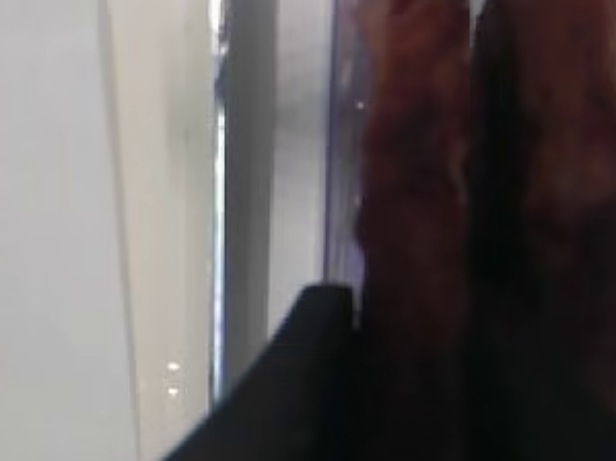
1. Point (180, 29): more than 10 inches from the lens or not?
No
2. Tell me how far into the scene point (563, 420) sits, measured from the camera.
Estimated at 8.6 centimetres.
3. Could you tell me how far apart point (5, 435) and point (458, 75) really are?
16.5 centimetres or so.
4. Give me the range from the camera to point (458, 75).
11.3 centimetres from the camera.
